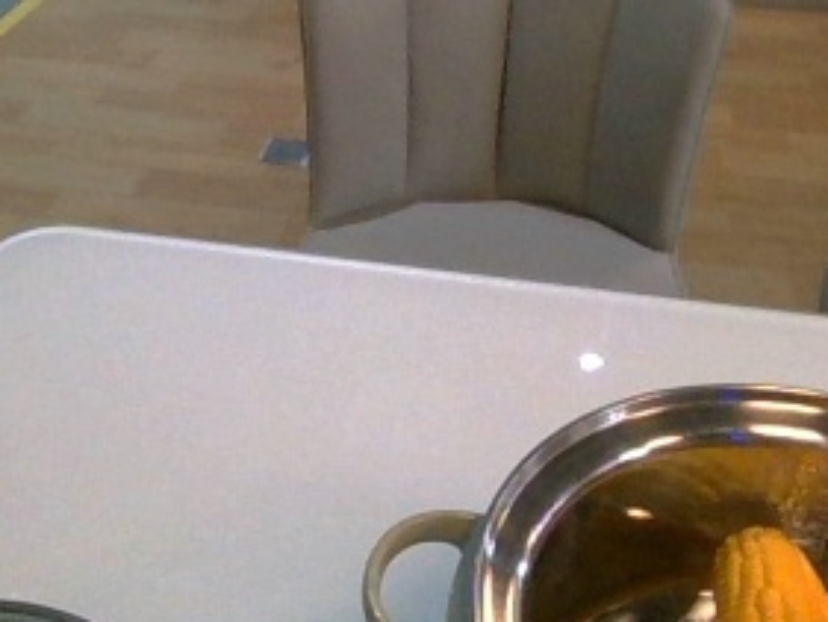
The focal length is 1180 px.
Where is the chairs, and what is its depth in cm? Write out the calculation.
Pixel: (517, 30)
Edge pixels: (302, 15), (714, 64)
Apparent size = sqrt((714 - 302)^2 + (64 - 15)^2) = 415 px
Physical size: about 46.0 cm
Distance = focal length * physical size / apparent size = 1180 * 46.0 / 415 = 130.8 cm
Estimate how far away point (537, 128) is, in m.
1.461
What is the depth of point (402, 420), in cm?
68.2
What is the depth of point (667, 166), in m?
1.357
